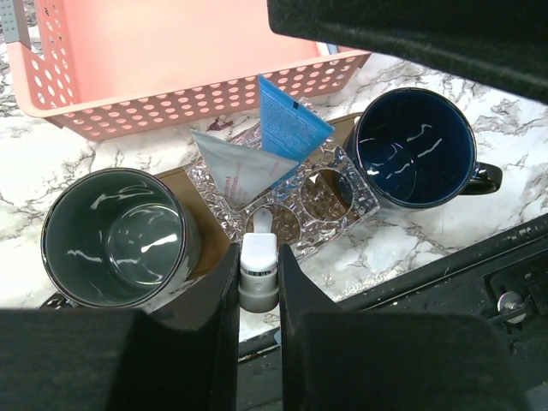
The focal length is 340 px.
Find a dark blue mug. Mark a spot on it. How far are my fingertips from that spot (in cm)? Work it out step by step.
Where the fingertips would meet: pixel (261, 252), depth ≈ 14.9 cm
Dark blue mug: pixel (409, 145), depth ≈ 29.9 cm
Forward = object depth - fingertip depth = 29.9 - 14.9 = 15.0 cm
Right of the fingertips ≈ 12.6 cm
Down from the fingertips ≈ -7.7 cm
Straight-line distance = √(forward² + right² + down²) = √(15.0² + 12.6² + (-7.7)²) = 21.0 cm
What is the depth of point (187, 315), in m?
0.074
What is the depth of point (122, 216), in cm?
28.6
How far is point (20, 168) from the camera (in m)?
0.324
